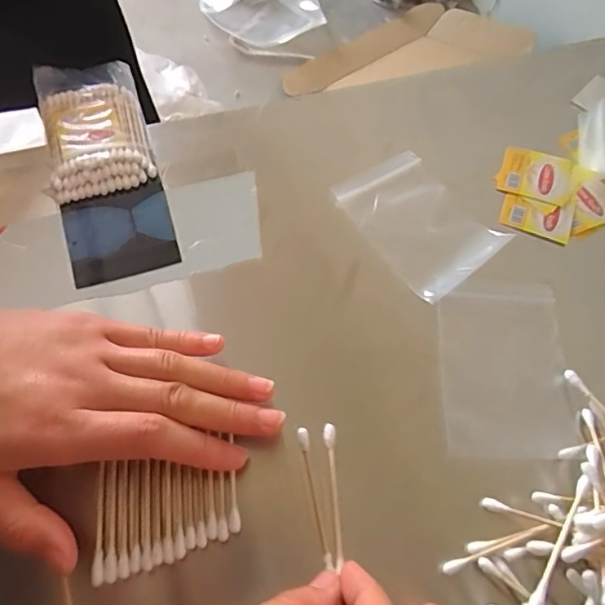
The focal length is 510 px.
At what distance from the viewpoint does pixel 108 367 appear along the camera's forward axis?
0.236 metres

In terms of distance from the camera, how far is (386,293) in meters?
0.293

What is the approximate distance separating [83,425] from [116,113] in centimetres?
21.8

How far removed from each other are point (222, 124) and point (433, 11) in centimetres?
103.6

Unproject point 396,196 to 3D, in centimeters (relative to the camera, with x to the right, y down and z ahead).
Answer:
(6.0, -6.8, 32.9)

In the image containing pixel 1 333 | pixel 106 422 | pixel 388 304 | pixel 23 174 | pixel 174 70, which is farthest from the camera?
pixel 174 70

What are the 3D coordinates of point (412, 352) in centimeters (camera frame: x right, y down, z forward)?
(5.9, 2.7, 27.5)

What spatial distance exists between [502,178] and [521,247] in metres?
0.060

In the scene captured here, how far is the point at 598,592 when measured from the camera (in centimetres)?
20.2

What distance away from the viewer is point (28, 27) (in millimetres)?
514

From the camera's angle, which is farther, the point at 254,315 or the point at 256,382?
the point at 254,315

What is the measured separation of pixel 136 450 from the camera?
8.58 inches

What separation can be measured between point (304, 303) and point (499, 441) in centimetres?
12.5

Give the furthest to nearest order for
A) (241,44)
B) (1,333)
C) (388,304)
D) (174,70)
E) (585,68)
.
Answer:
(241,44)
(174,70)
(585,68)
(388,304)
(1,333)

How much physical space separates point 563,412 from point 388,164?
0.609 ft

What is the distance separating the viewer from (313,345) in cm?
28.7

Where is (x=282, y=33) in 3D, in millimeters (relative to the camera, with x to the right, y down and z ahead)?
(-43, -579, 1102)

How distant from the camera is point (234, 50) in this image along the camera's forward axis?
3.535 feet

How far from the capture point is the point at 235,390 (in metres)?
0.243

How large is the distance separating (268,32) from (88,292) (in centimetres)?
102.1

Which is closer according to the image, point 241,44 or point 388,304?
point 388,304

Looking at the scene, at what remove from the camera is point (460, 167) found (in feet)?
1.127

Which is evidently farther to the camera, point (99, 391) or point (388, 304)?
point (388, 304)
